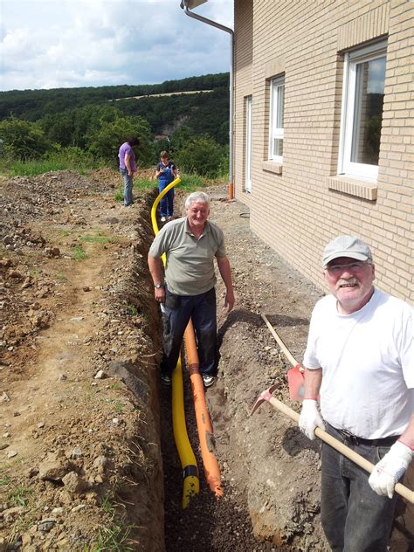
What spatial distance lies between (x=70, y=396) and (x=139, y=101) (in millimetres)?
62762

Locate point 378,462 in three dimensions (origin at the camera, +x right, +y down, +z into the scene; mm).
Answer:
(780, 847, 2076)

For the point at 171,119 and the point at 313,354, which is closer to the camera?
the point at 313,354

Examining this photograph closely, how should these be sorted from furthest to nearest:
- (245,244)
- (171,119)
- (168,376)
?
(171,119) → (245,244) → (168,376)

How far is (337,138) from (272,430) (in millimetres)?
3552

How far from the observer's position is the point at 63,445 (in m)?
3.20

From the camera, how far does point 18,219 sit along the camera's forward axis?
10055mm

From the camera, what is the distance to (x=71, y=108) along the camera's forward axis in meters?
54.6

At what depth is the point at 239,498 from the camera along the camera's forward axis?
150 inches

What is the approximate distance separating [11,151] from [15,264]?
26275mm

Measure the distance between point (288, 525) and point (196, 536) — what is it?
907 millimetres

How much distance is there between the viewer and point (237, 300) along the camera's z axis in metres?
5.98

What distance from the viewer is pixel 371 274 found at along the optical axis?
80.7 inches

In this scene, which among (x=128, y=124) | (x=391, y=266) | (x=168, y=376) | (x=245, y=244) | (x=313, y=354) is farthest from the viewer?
(x=128, y=124)

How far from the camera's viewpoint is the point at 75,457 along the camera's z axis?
3098 millimetres

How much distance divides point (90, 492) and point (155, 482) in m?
0.85

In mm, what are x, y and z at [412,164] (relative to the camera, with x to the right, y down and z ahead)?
(1759, -953, 3908)

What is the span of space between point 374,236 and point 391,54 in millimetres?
1675

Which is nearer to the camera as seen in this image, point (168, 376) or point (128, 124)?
point (168, 376)

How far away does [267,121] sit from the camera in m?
8.50

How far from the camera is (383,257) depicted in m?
4.46

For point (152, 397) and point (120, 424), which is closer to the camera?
point (120, 424)

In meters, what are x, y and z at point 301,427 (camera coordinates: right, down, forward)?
(0.51, 0.82, 2.47)
